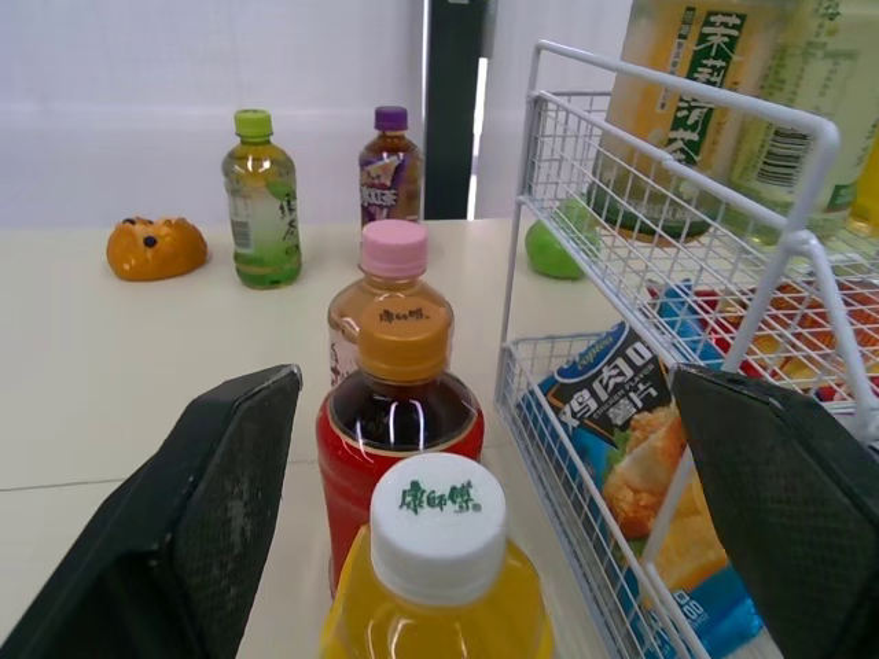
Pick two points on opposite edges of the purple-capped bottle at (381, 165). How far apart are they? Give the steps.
Actual size ≈ 5.8 cm
Edges: (360, 166), (422, 164)
Size in the image = √((422 - 360)² + (166 - 164)²) = 62 px
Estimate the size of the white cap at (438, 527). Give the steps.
Actual size ≈ 3.2 cm
Edges: (438, 453), (438, 606)
Size in the image = 606 - 453 = 153 px
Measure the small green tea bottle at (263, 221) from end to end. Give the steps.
Actual size ≈ 15.6 cm
Edges: (253, 110), (269, 287)
Size in the image = √((269 - 253)² + (287 - 110)²) = 178 px
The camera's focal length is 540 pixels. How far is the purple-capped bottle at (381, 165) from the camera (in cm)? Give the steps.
Distance from the camera = focal length × actual size / size in the image = 540 × 5.8 / 62 = 50.5 cm
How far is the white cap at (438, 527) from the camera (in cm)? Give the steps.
Distance from the camera = focal length × actual size / size in the image = 540 × 3.2 / 153 = 11.3 cm
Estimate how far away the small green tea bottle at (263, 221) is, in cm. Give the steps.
Distance from the camera = focal length × actual size / size in the image = 540 × 15.6 / 178 = 47.3 cm
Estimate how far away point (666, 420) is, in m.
0.242
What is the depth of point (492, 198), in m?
0.838
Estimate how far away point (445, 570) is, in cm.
10.6
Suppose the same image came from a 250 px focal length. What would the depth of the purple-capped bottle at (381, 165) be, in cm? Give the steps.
Distance from the camera = focal length × actual size / size in the image = 250 × 5.8 / 62 = 23.4 cm
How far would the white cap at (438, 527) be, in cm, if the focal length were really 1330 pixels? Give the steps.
Distance from the camera = focal length × actual size / size in the image = 1330 × 3.2 / 153 = 27.8 cm
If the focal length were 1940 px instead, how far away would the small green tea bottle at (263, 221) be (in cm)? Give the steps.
Distance from the camera = focal length × actual size / size in the image = 1940 × 15.6 / 178 = 170.0 cm
